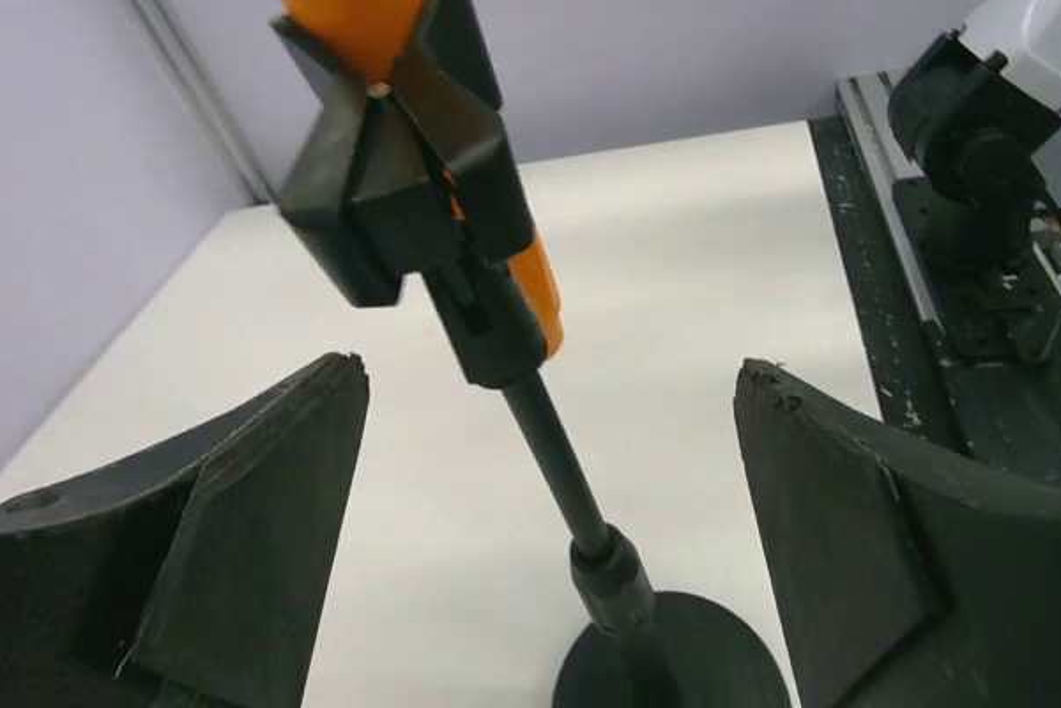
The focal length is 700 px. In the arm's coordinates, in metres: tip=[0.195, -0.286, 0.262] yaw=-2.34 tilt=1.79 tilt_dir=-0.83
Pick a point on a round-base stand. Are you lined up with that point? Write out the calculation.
Round-base stand: at (718, 662)
Spot straight below the gripper: (550, 371)
Offset right in the image ~ 0.009 m
Offset up in the image ~ 0.041 m (measured in the arm's xy plane; from this camera angle, the point appears below the landing spot)
Image right, in the arm's axes = (cos(yaw), sin(yaw)) = (cos(-2.34), sin(-2.34)) = (-0.696, -0.718)
Image up, in the arm's axes = (-sin(yaw), cos(yaw)) = (0.718, -0.696)
Move = offset right * image right + offset up * image up = 0.009 * (-0.696, -0.718) + 0.041 * (0.718, -0.696) = (0.023, -0.035) m
New position = tip + move = (0.195, -0.286) + (0.023, -0.035) = (0.218, -0.321) m
Length of the move = sqrt(0.023**2 + (-0.035)**2) = 0.042 m
Lined up (within 0.02 m)? 0.042 >= 0.02, so no
